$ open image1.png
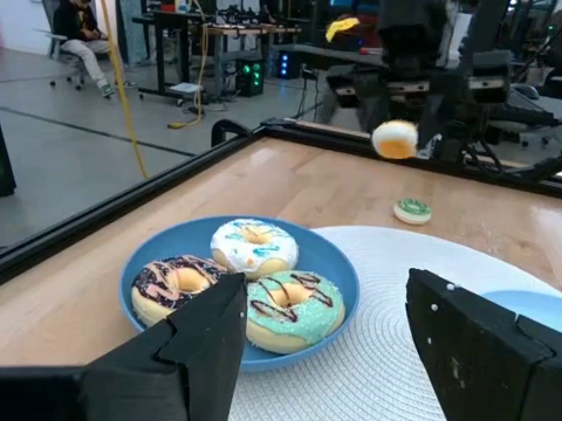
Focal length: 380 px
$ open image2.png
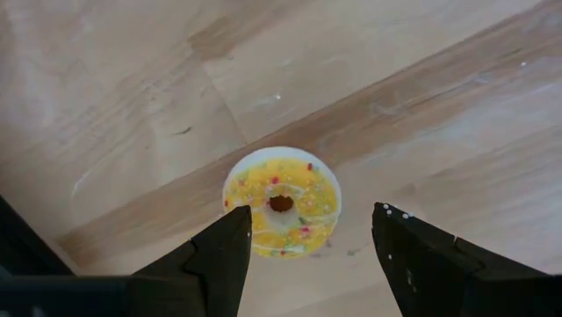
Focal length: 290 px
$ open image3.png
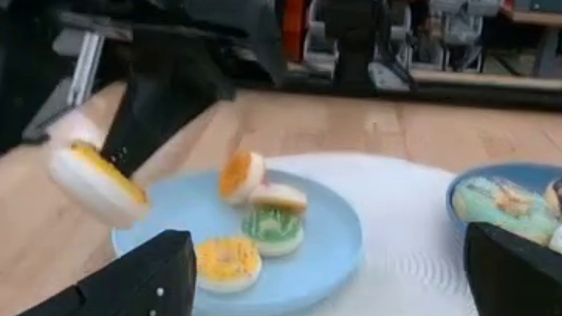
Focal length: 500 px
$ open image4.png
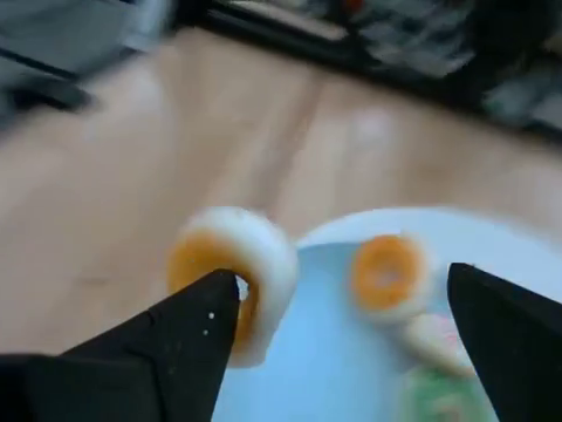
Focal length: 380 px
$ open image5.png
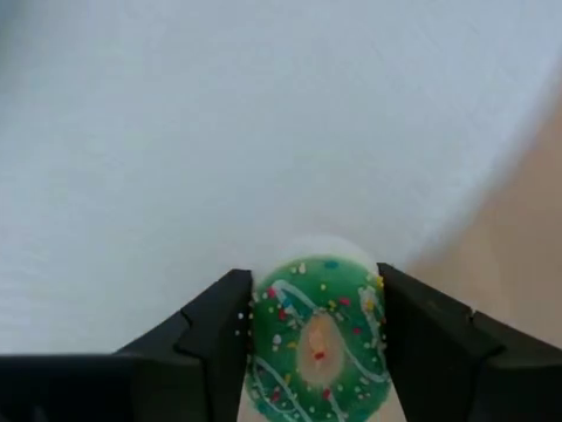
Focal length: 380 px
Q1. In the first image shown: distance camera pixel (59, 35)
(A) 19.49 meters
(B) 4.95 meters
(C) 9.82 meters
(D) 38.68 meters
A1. B

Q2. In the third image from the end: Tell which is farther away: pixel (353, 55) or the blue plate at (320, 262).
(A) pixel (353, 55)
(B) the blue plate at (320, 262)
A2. A

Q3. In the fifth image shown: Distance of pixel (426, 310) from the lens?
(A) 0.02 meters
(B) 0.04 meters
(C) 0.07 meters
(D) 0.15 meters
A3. C

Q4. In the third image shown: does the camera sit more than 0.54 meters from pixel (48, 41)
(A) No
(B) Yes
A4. A

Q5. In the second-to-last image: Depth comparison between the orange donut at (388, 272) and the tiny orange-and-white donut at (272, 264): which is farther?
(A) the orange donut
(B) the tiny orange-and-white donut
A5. A

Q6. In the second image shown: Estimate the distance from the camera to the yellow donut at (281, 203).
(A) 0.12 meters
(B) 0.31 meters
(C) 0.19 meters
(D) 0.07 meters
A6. A

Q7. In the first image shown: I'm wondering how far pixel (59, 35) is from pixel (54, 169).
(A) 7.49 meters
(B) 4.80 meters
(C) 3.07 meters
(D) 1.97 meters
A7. C

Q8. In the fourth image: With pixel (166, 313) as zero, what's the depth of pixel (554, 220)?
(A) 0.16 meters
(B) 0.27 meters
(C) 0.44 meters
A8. B

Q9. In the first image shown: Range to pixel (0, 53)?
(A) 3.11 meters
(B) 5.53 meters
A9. B

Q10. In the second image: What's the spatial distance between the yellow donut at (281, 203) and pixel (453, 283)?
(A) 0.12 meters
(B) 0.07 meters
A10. B

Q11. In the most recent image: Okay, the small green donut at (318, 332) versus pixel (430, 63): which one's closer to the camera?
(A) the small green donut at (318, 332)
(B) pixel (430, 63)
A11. A

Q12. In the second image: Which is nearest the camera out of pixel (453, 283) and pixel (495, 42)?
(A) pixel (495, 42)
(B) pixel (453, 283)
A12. B

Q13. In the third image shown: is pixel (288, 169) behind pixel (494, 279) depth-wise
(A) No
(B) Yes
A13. B

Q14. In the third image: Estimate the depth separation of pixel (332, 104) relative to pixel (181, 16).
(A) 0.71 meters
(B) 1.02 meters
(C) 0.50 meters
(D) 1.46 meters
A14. C

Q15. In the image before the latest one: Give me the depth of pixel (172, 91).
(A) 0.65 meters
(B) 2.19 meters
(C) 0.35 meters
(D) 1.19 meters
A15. C

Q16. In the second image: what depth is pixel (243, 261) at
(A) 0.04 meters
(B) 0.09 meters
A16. B

